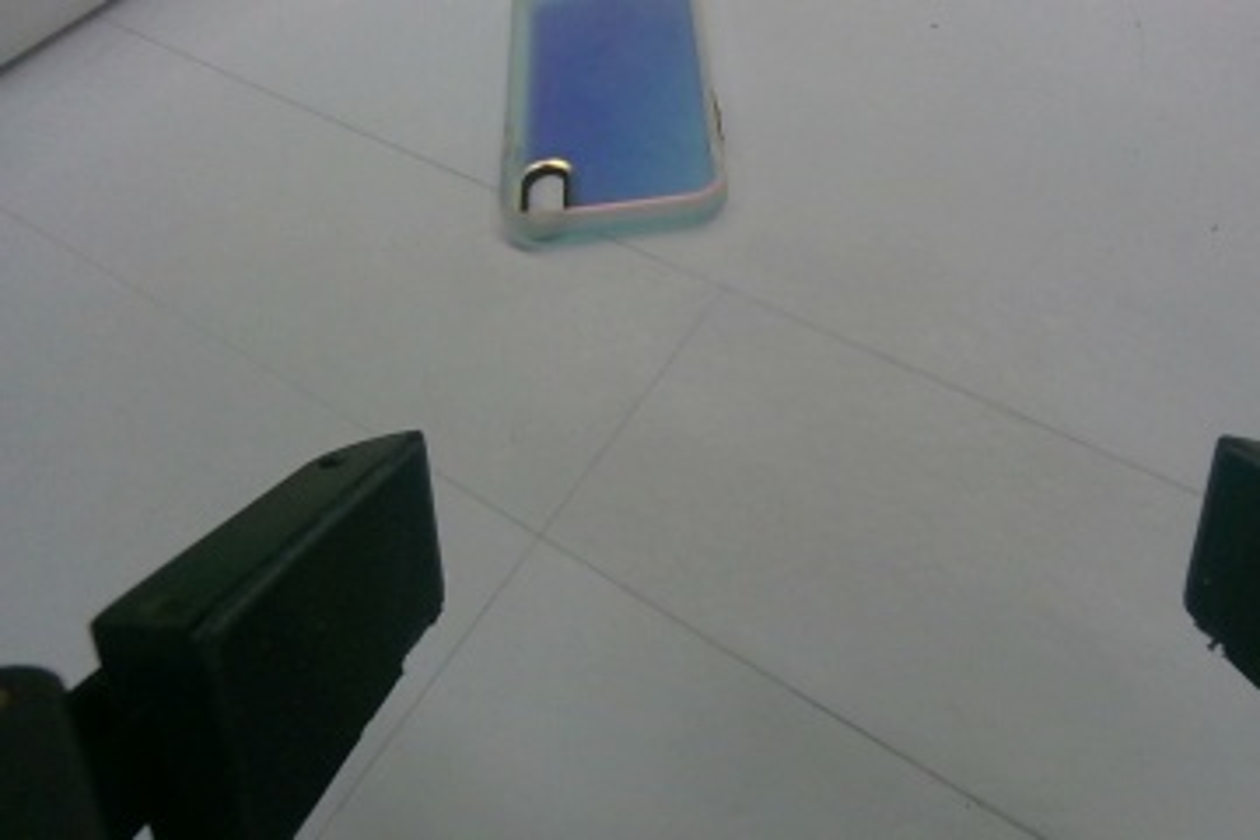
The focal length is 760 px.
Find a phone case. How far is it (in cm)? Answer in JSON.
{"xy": [614, 117], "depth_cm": 27.6}
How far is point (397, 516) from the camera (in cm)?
8.2
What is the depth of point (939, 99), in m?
0.268
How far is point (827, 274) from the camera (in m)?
0.235
